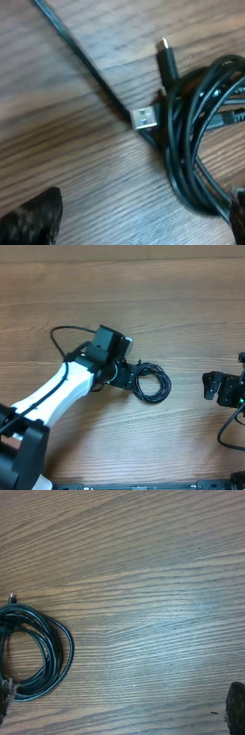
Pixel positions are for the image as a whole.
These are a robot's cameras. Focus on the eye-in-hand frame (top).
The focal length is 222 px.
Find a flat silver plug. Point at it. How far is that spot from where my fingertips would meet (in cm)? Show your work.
Where the fingertips would meet: pixel (147, 201), depth: about 9.5 cm
Flat silver plug: pixel (143, 117), depth: about 13.2 cm
Forward = object depth - fingertip depth = 13.2 - 9.5 = 3.7 cm
Right of the fingertips: about -0.3 cm
Down from the fingertips: about -3.7 cm
Total distance = sqrt(forward^2 + right^2 + down^2) = sqrt(3.7^2 + (-0.3)^2 + (-3.7)^2) = 5.2 cm
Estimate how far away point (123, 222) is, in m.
0.151
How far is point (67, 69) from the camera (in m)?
0.135
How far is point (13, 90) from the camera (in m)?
0.129
